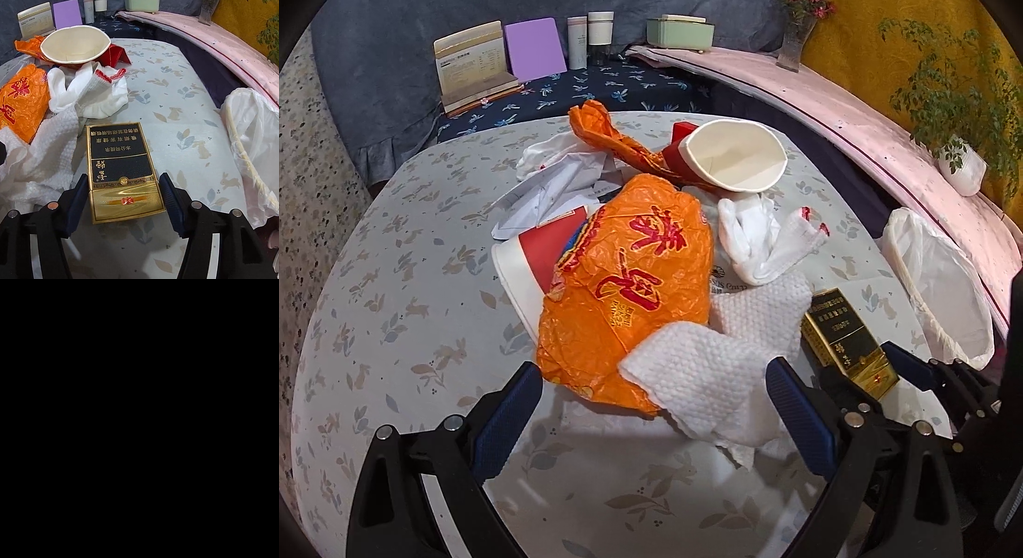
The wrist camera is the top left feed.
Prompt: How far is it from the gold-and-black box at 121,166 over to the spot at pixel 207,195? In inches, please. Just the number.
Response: 3.4

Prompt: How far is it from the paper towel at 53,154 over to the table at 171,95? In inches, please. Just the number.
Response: 6.6

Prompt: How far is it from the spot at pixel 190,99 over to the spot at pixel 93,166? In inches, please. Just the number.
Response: 6.3

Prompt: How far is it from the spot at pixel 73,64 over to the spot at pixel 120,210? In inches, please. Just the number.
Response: 6.5

